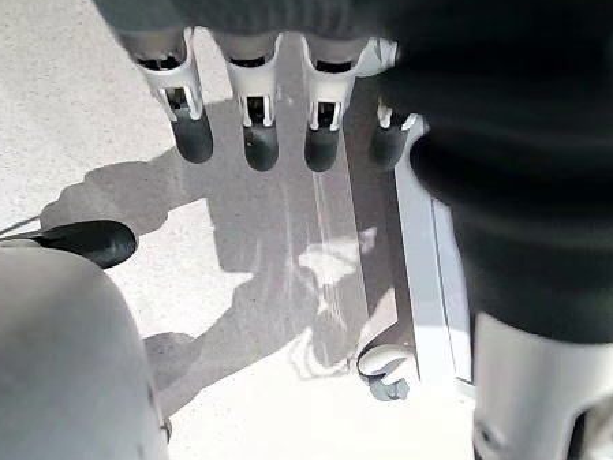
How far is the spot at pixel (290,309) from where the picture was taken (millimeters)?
approximately 731 mm
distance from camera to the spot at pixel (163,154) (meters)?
approximately 0.650 m
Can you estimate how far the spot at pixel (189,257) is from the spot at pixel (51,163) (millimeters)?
approximately 227 mm
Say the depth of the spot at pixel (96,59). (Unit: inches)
approximately 24.3 in
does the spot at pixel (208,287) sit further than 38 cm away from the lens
yes
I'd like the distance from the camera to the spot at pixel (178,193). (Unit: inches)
approximately 25.8 in
